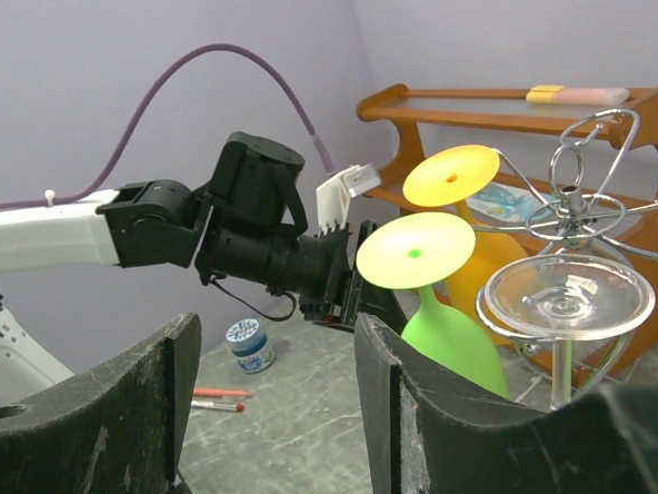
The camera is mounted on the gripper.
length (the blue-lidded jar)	89 mm.
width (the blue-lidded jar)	62 mm.
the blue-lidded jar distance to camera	796 mm.
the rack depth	680 mm.
